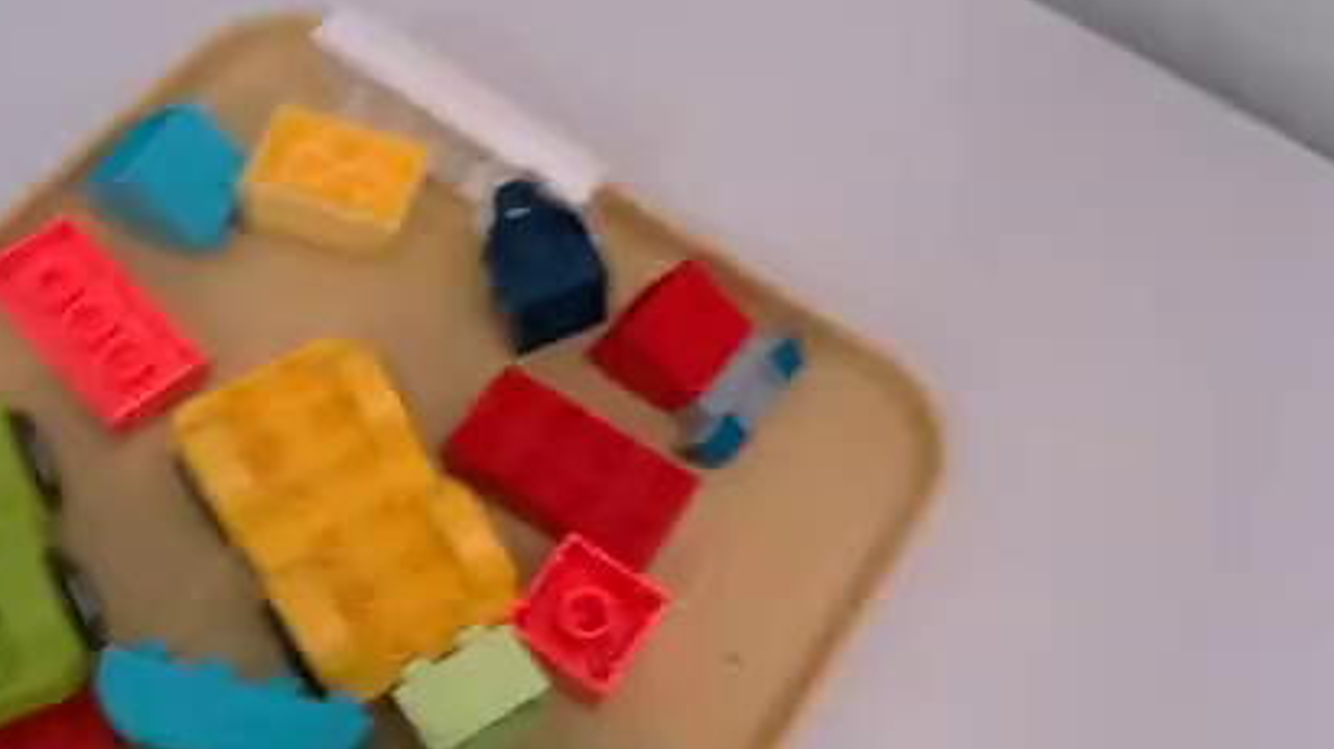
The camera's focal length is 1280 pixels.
- Quick one: is the blue block @ (170, 174) under 2 centimeters wide?
- No.
- Edge to edge, how wide is the small yellow block @ (330, 180)?
- 5.0 centimeters.
- what depth is the flat red block @ (574, 460) at
- 34.8 centimeters.
- depth from camera for the small yellow block @ (330, 180)
- 37.2 centimeters.
